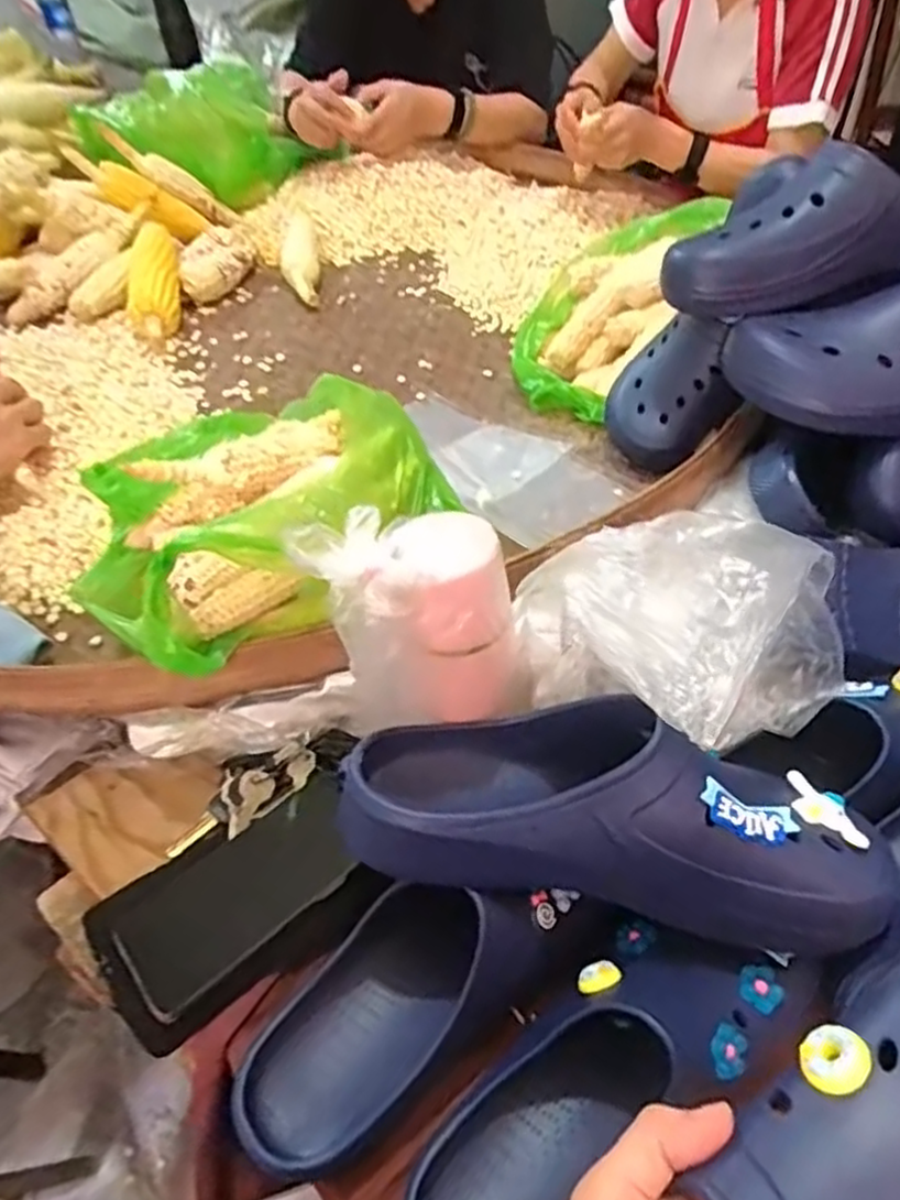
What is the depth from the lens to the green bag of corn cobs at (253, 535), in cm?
60.1
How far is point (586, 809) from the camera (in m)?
0.385
